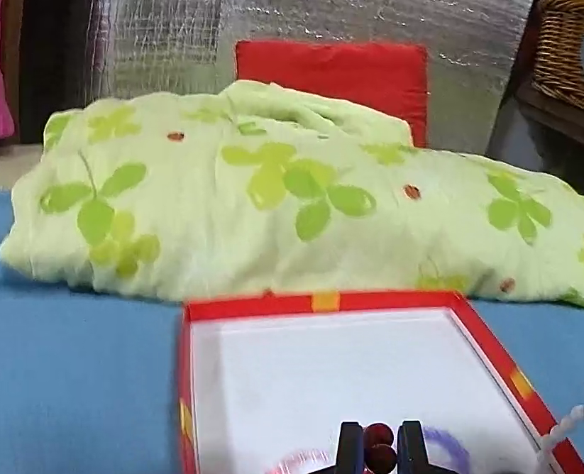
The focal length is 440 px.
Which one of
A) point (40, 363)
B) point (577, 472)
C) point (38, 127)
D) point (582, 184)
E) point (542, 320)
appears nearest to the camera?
point (577, 472)

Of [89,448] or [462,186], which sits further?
[462,186]

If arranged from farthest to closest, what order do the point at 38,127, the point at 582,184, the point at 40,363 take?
the point at 582,184, the point at 38,127, the point at 40,363

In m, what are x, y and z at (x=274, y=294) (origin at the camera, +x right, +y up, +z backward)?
(-0.016, -0.050, -0.381)

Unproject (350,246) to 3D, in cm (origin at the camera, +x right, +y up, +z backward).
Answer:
(5.5, -0.9, -41.0)

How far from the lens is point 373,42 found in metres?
0.896

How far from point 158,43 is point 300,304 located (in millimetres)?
771

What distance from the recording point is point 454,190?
433 mm

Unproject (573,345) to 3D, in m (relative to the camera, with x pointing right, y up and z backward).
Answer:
(0.312, -0.112, -0.401)

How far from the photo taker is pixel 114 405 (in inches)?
11.47

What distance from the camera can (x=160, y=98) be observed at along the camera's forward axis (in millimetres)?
544

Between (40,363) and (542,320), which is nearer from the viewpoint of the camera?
(40,363)

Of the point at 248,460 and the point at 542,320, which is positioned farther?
the point at 542,320

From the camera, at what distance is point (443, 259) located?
16.29 inches

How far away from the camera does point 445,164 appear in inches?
18.47

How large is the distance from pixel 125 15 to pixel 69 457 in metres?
0.895

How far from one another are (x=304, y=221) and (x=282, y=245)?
0.098ft

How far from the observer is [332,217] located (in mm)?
403

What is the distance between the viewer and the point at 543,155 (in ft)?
3.407

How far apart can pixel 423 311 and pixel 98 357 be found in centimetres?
30.9

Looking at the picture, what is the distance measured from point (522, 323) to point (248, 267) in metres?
0.302

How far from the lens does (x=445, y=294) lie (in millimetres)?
410

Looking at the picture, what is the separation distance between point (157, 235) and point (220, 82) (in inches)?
26.05
